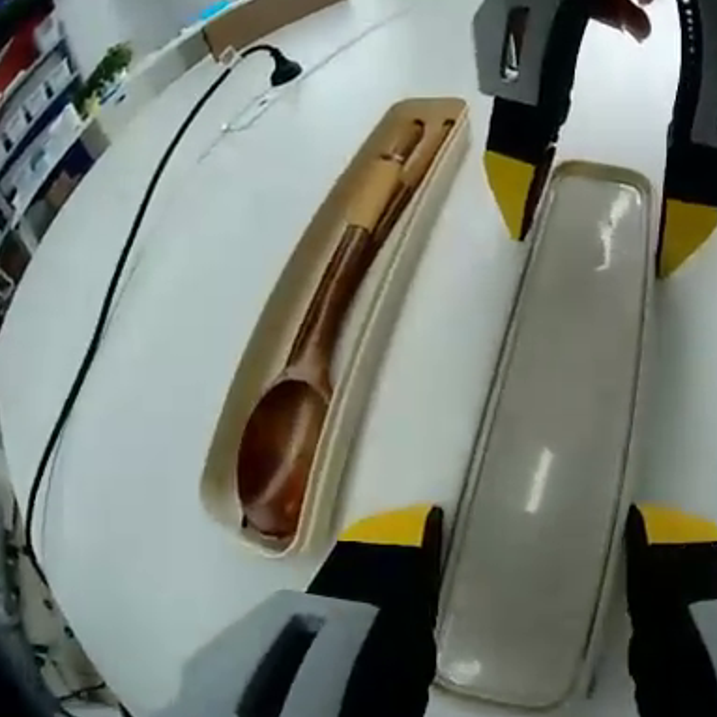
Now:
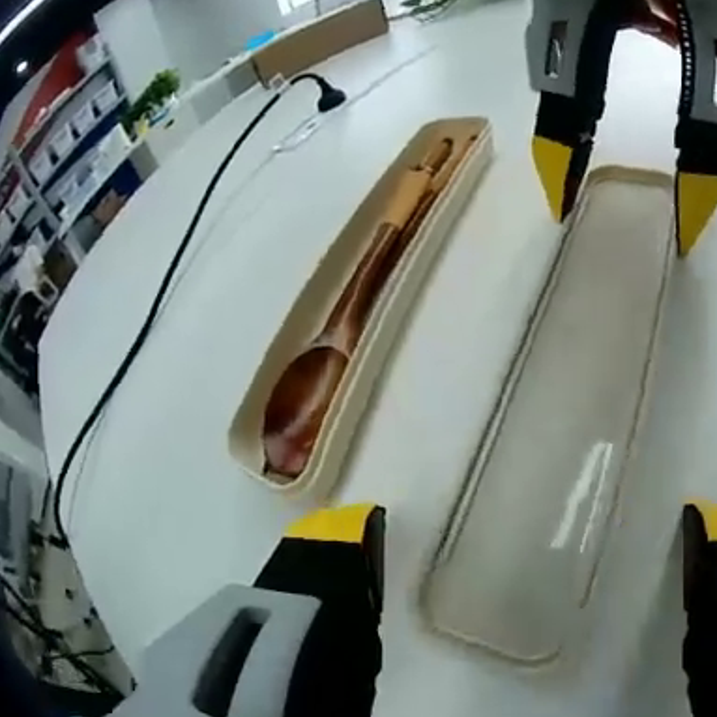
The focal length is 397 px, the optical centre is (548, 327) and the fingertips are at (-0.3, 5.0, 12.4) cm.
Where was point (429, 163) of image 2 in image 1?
[398, 151]
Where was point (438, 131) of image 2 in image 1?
[408, 113]
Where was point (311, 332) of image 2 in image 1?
[276, 361]
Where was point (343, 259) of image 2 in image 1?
[306, 269]
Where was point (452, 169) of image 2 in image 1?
[428, 158]
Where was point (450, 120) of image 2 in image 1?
[420, 100]
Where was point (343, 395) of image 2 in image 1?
[331, 431]
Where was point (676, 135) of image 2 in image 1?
[669, 156]
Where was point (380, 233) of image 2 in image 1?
[347, 237]
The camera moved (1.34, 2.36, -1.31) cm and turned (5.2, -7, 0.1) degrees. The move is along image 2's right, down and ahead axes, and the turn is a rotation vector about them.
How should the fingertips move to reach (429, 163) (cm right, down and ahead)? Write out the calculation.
Same point in image 1: (398, 151)
Lens distortion: large, but it has little effect on this depth
Without the rotation = (398, 151) rotated by (-5.2, 7, -0.1) degrees = (455, 198)
Disparity in y = 198 − 163 = 35 px
Pixels from centre = 198 − 327 = -129 px
Depth = (focal length × move down − pixels from centre × move ahead) / disparity = (397 × 2.36 − (-129) × (-1.31)) / 35 = (936.92 − 168.99) / 35 = 767.93 / 35 = 21.9 cm
Right of the camera ≈ -7.3 cm
Down from the camera ≈ -10.0 cm
From the fingertips = (right, down, depth) − fingertips = (-7.3, -10.0, 21.9) − (-0.3, 5.0, 12.4) = (-7.0, -15.0, 9.5) cm
Between the fingers? no
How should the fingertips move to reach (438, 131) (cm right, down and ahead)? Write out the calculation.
Same point in image 1: (408, 113)
Lens distortion: too large to triangulate
Estimated depth ≈ 24.2 cm
Right of the camera ≈ -7.6 cm
Down from the camera ≈ -13.5 cm
From the fingertips = (right, down, depth) − fingertips = (-7.6, -13.5, 24.2) − (-0.3, 5.0, 12.4) = (-7.3, -18.5, 11.8) cm
Between the fingers? no
